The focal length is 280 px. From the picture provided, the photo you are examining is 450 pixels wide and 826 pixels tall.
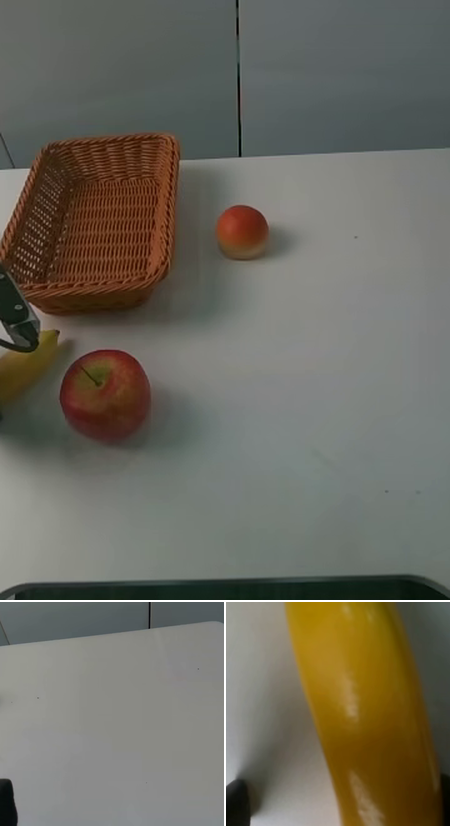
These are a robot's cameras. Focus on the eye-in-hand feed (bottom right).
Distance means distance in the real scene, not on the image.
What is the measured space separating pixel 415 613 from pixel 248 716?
7.2 centimetres

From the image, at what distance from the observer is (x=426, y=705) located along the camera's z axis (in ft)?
0.355

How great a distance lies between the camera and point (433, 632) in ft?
0.327

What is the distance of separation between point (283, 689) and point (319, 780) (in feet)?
0.134

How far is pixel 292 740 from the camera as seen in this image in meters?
0.114

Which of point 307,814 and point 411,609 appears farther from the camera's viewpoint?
point 307,814

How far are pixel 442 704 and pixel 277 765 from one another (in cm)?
6.9

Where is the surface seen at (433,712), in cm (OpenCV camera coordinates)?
(3.6, -0.1, 10.9)

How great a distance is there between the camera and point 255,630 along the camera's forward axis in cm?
10.1

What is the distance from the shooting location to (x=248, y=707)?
0.361 feet

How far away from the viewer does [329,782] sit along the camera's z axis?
11.9 cm

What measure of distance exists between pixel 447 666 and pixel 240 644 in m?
0.075

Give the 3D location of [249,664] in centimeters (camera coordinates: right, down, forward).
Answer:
(-3.3, -1.8, 10.5)

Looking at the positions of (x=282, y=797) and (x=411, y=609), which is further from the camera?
(x=282, y=797)

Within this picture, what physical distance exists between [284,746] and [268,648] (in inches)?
1.52

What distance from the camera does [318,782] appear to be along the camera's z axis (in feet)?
0.392

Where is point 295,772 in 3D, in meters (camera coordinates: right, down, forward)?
(-0.018, 0.024, 0.118)

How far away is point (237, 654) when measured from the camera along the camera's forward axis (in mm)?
104

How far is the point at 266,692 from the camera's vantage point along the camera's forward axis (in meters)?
0.108

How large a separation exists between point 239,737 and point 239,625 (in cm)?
4.4

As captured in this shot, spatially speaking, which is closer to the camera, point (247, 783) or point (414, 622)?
point (414, 622)
